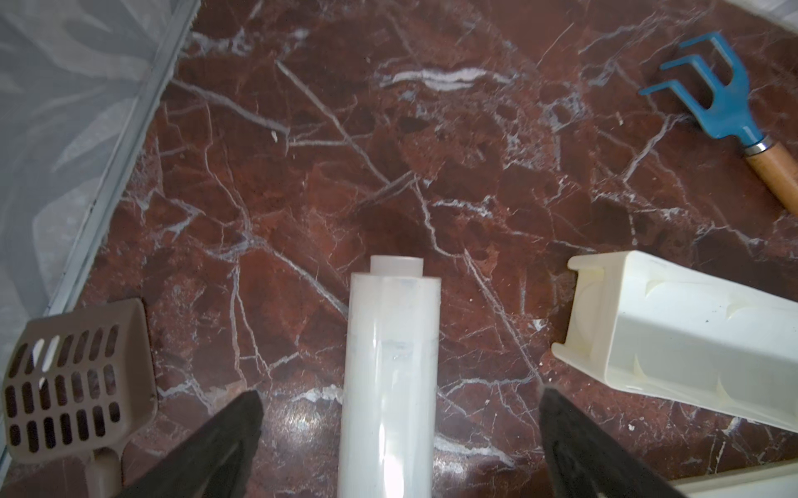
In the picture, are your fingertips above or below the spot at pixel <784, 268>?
below
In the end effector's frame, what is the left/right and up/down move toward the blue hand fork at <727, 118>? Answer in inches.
12.0 in right; 2.8 in up
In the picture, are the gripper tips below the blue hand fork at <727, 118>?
yes
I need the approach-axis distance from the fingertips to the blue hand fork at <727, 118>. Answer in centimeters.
21.6 cm
